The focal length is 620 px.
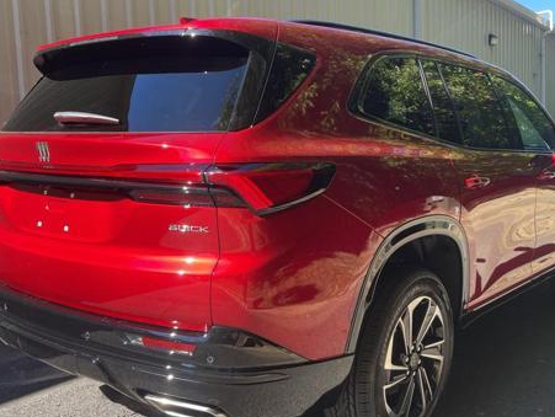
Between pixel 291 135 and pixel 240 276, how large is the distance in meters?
0.55

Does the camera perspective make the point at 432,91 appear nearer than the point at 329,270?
No

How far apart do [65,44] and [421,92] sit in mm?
1716

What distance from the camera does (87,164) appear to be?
91.1 inches

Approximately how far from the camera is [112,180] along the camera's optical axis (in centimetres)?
225

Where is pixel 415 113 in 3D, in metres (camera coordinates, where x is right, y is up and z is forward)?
(0.67, 0.46, 2.99)

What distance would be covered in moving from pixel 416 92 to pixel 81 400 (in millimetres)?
2506

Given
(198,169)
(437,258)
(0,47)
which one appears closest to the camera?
(198,169)

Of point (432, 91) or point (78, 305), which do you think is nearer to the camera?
point (78, 305)

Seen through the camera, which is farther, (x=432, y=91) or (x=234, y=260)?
(x=432, y=91)

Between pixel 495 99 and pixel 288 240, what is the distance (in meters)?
2.35

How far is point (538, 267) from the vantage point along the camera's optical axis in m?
4.11

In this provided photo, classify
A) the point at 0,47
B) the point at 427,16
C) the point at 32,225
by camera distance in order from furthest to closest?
the point at 427,16, the point at 0,47, the point at 32,225

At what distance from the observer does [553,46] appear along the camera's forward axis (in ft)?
67.7

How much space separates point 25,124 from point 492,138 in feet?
8.36

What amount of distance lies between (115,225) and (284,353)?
30.5 inches

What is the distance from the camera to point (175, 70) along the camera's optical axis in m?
2.46

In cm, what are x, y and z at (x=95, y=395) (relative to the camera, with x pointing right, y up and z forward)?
(-105, -108, 359)

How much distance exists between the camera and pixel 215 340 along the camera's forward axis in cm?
210

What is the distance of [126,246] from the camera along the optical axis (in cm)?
226

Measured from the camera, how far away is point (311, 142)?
2298 mm

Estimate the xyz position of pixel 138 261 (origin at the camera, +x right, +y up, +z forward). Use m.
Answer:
(-0.50, -0.19, 2.22)

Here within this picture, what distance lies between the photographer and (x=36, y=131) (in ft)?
8.91
